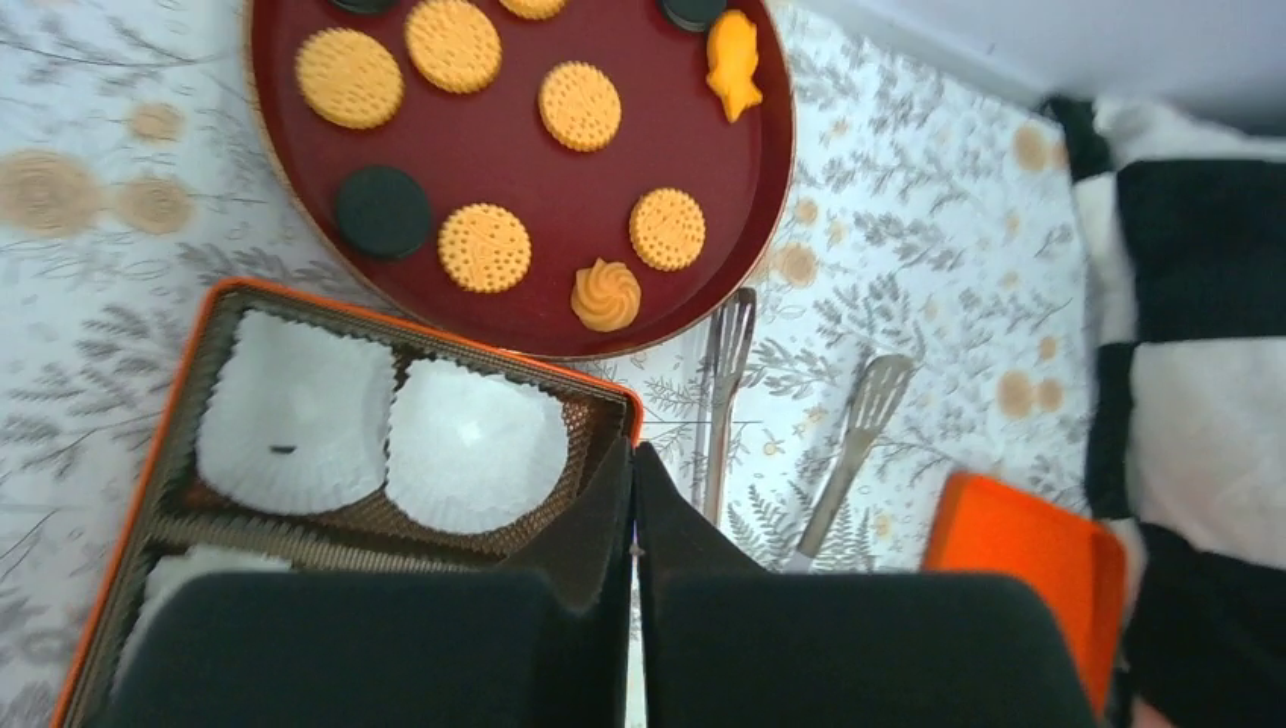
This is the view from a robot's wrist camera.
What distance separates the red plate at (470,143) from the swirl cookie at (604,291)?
10.9 cm.
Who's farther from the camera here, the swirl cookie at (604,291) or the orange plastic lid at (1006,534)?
The orange plastic lid.
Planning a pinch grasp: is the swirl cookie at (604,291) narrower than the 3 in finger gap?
Yes.
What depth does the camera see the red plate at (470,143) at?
35.7 cm.
